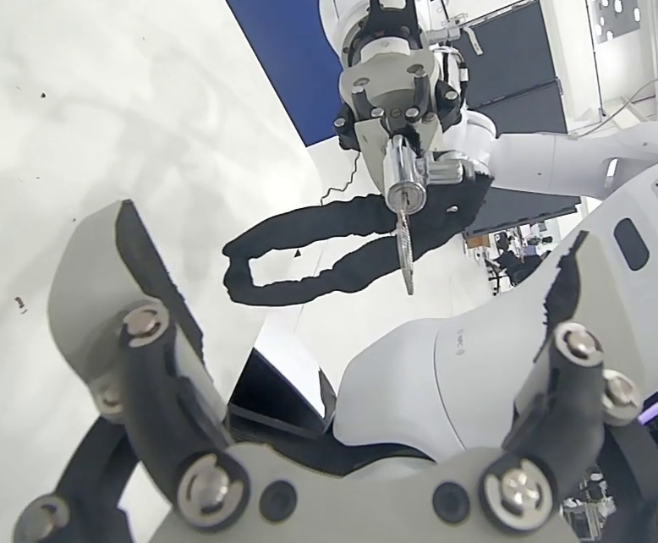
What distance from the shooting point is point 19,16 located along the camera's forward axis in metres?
0.316

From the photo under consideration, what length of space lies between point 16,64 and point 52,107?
39 millimetres

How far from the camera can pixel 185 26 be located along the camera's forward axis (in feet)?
1.630

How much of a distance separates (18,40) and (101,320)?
36.5cm

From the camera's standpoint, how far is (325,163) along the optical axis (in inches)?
84.16

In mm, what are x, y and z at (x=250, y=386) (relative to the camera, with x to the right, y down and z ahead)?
(-170, 252, 949)

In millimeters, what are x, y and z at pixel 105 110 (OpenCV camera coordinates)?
(-210, -150, 377)

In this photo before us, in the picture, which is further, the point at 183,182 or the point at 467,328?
the point at 467,328

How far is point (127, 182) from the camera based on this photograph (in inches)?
15.20

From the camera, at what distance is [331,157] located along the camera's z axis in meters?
2.222

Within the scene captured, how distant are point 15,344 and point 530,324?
0.459 meters

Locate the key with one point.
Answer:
(405, 249)

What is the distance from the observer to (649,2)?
4574 mm

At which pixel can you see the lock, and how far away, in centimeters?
(405, 181), 18.9 centimeters

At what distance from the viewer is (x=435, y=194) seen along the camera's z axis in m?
0.219

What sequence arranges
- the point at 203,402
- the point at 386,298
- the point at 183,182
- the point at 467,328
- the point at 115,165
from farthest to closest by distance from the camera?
the point at 386,298, the point at 467,328, the point at 183,182, the point at 115,165, the point at 203,402

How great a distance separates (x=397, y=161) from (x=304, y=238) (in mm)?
130

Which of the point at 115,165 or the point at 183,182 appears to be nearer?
the point at 115,165

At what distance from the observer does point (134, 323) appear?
0.262ft
